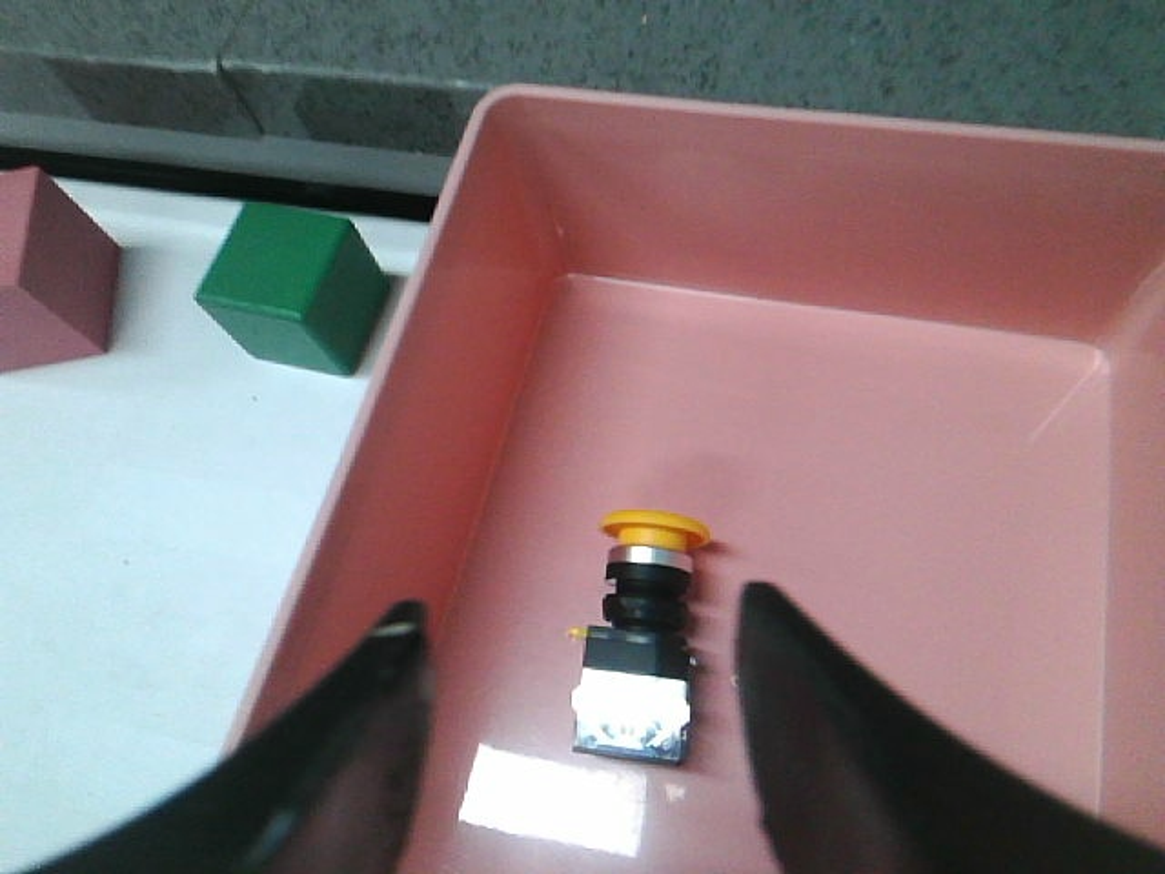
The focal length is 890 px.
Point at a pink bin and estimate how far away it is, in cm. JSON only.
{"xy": [863, 345], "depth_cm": 35.2}
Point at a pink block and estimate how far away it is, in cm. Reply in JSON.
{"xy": [59, 259], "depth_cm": 37.8}
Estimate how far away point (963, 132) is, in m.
0.266
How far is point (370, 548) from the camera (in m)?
0.262
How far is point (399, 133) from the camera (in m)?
0.342
